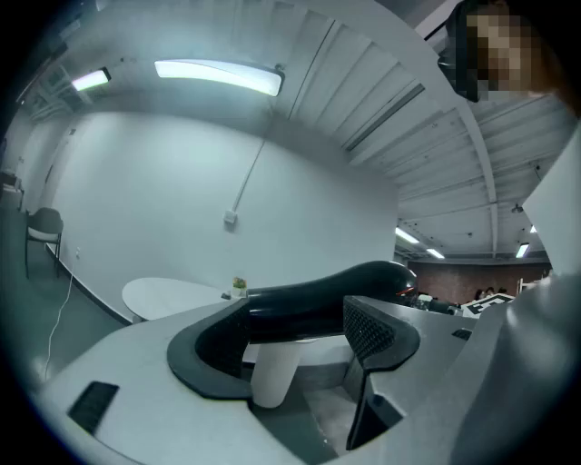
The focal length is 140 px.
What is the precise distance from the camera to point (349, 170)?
1.43 meters

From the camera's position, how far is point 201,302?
2.109ft

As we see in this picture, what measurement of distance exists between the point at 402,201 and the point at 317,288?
97.41 inches

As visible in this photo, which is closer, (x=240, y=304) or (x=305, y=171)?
(x=240, y=304)

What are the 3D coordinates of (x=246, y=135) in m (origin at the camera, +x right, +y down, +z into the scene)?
(-0.459, -0.940, 1.120)

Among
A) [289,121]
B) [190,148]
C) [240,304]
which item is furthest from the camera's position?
[289,121]

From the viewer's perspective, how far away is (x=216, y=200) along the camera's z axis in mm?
1030

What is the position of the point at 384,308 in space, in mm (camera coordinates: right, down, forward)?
(56, 46, 69)

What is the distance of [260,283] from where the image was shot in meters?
1.09

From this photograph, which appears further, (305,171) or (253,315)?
(305,171)

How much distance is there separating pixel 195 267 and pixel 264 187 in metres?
0.89

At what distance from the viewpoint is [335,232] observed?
1.33 metres

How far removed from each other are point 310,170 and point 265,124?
0.67 m

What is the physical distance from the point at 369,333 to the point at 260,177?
1.26 metres

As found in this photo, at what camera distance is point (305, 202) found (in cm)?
125.2

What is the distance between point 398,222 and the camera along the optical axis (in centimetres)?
240.1

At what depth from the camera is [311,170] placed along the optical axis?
1293mm
